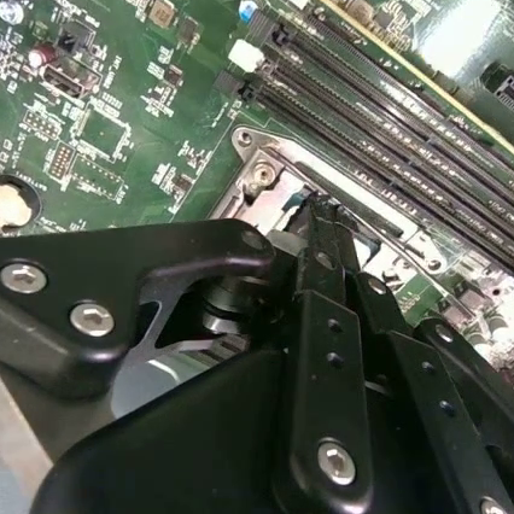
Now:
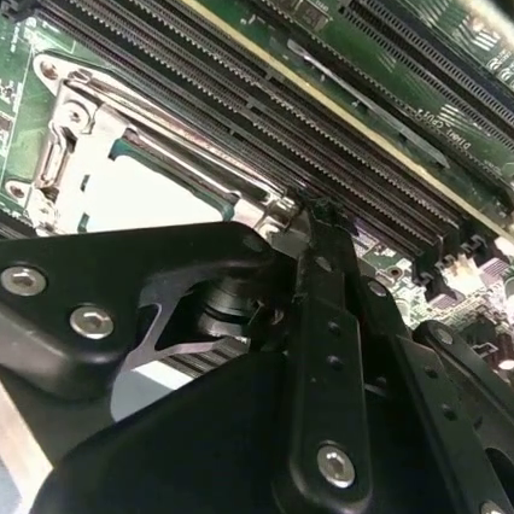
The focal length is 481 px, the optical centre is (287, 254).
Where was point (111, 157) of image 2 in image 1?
[284, 208]
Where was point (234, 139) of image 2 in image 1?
[392, 189]
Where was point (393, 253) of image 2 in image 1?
[500, 274]
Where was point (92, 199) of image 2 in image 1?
hidden
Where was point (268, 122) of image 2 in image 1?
[422, 175]
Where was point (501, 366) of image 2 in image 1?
out of view
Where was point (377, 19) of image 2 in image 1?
out of view
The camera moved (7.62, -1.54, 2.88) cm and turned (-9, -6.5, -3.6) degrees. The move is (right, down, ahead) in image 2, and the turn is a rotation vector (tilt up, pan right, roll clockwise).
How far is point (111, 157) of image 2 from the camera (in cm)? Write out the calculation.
In image 1: (284, 208)
Lens distortion: small
With the camera's turn undone = (284, 208) rotated by (9, 6.5, 3.6) degrees = (345, 131)
Parallax in x = 345 - 111 = 234 px
Pixels from centre = 345 - 287 = 58 px
Depth = (focal length * move right - pixels from centre * move ahead) / parallax = (481 * 7.62 - 58 * 2.88) / 234 = (3665.22 - 167.04) / 234 = 3498.18 / 234 = 14.9 cm
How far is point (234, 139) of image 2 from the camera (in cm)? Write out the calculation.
In image 1: (392, 189)
Lens distortion: small
With the camera's turn undone = (392, 189) rotated by (9, 6.5, 3.6) degrees = (462, 115)
Parallax in x = 462 - 234 = 228 px
Pixels from centre = 462 - 287 = 175 px
Depth = (focal length * move right - pixels from centre * move ahead) / parallax = (481 * 7.62 - 175 * 2.88) / 228 = (3665.22 - 504) / 228 = 3161.22 / 228 = 13.9 cm
